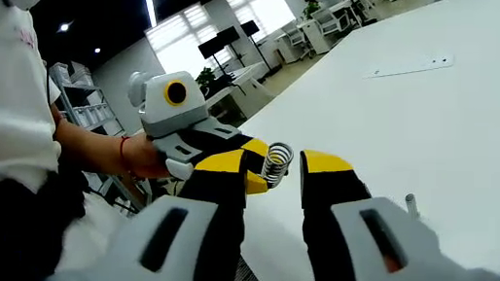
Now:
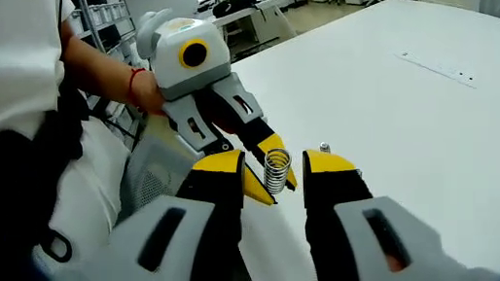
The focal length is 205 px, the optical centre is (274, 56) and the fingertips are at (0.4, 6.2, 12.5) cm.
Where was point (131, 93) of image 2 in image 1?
[123, 157]
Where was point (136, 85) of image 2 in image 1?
[127, 148]
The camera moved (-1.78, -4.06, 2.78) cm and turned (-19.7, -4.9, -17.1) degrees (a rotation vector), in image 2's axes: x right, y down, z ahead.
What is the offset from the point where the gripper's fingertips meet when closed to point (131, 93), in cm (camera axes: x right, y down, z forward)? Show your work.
In image 1: (123, 157)
Lens distortion: too large to triangulate
Depth ≈ 23.2 cm
Right of the camera ≈ -19.8 cm
Down from the camera ≈ 5.2 cm
Offset = (right, down, depth) − fingertips = (-19.8, 5.2, 23.2) − (0.4, 6.2, 12.5) = (-20.2, -1.0, 10.7) cm
Is that point where the fingertips would close? no
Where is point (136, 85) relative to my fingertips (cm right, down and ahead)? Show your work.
In image 1: (127, 148)
Lens distortion: too large to triangulate
Depth ≈ 22.3 cm
Right of the camera ≈ -18.0 cm
Down from the camera ≈ 3.8 cm
Offset = (right, down, depth) − fingertips = (-18.0, 3.8, 22.3) − (0.4, 6.2, 12.5) = (-18.4, -2.4, 9.8) cm
Is that point where the fingertips would close? no
